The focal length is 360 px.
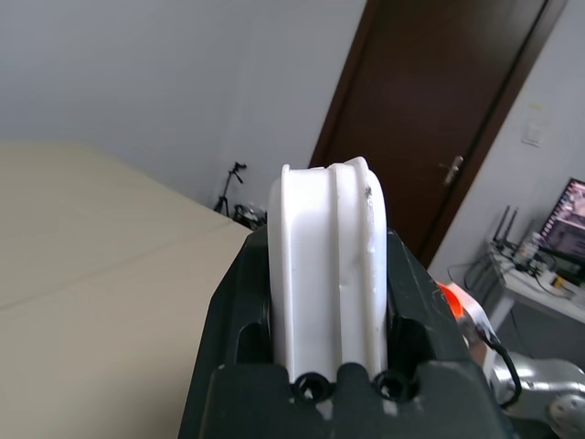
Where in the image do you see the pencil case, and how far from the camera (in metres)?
(327, 229), 0.085 metres

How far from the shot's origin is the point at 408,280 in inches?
3.44

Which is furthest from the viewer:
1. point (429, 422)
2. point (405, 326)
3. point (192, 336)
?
point (192, 336)

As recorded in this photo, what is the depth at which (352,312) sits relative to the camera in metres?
0.082

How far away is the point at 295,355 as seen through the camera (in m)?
0.082

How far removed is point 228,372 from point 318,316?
0.025 metres

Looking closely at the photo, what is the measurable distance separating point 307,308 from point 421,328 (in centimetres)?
2.5

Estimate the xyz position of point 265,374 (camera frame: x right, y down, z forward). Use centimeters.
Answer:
(-0.5, 2.8, 6.5)

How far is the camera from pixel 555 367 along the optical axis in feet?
1.169

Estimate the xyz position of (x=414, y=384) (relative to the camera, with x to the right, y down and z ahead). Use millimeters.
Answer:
(22, 29, 64)

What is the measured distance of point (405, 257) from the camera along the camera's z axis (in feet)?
0.309

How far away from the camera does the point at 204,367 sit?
70 millimetres

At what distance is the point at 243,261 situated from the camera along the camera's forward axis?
0.096m

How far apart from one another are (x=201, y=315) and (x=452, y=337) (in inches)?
18.49

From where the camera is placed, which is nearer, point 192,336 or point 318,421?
point 318,421

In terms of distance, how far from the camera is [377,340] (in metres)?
0.080

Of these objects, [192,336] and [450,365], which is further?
[192,336]
